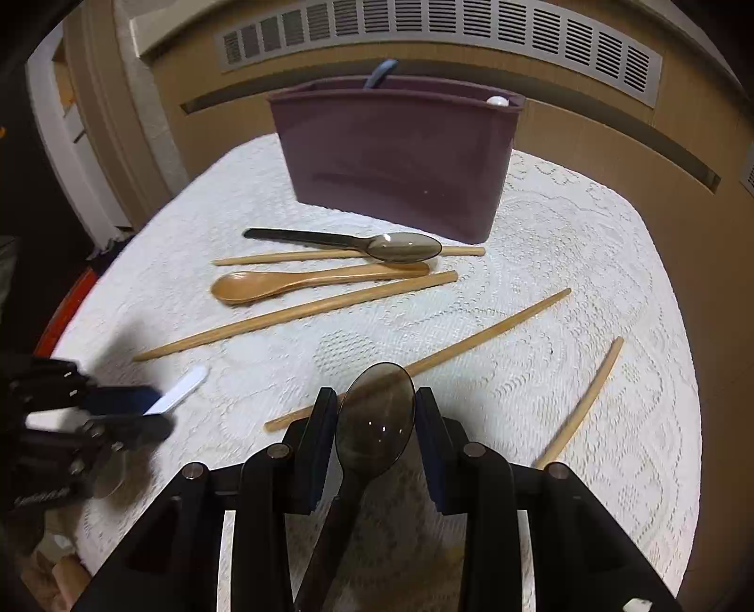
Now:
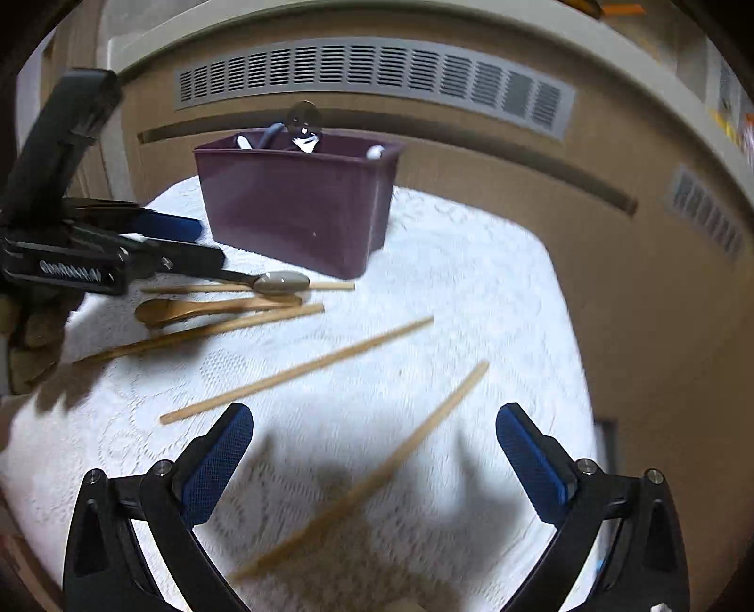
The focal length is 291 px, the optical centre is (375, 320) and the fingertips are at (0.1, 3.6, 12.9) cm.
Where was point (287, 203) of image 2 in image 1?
[401, 153]
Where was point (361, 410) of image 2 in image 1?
[517, 395]
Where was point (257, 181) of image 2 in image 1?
[360, 129]
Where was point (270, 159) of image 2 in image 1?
[381, 102]
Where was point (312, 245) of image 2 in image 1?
[428, 204]
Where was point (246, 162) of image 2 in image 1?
[345, 107]
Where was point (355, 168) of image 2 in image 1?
[487, 115]
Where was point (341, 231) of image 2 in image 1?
[468, 186]
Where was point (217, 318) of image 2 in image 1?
[324, 291]
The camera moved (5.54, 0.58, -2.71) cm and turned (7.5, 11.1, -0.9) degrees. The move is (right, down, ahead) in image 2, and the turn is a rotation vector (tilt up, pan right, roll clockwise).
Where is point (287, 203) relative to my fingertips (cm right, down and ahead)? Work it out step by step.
Same point in image 1: (401, 153)
Lens distortion: too large to triangulate
Depth ≈ 20.6 cm
Right of the camera ≈ -6.9 cm
Down from the camera ≈ -9.1 cm
From the fingertips = (right, down, depth) - fingertips = (-6.9, -9.1, 20.6) - (0.1, 3.6, 12.9) = (-7.0, -12.7, 7.7) cm
Between the fingers? no
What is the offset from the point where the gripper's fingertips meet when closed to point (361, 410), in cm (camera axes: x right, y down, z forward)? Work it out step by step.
Same point in image 1: (517, 395)
Lens distortion: too large to triangulate
Depth ≈ 16.6 cm
Right of the camera ≈ -0.8 cm
Down from the camera ≈ 5.4 cm
From the fingertips = (right, down, depth) - fingertips = (-0.8, 5.4, 16.6) - (0.1, 3.6, 12.9) = (-0.9, 1.8, 3.7) cm
Between the fingers? no
